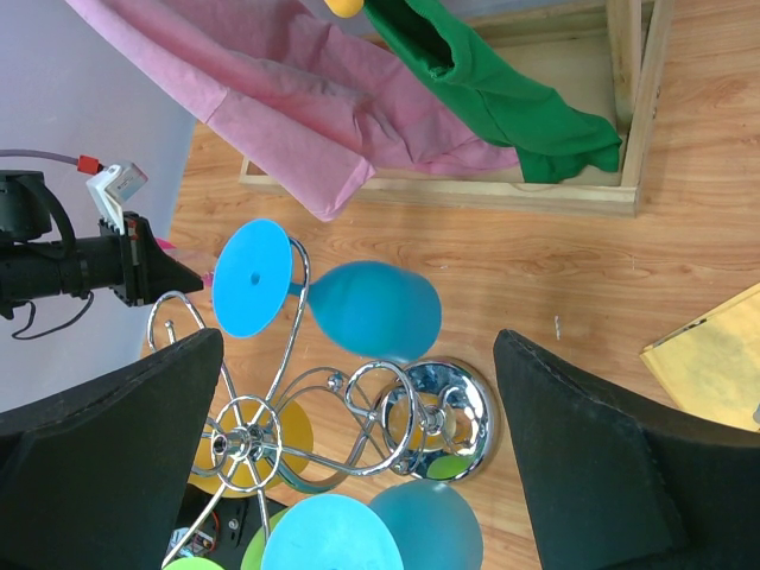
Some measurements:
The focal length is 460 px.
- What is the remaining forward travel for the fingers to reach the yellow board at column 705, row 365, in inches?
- 5.3 inches
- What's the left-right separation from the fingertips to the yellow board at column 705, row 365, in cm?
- 31.2 centimetres right
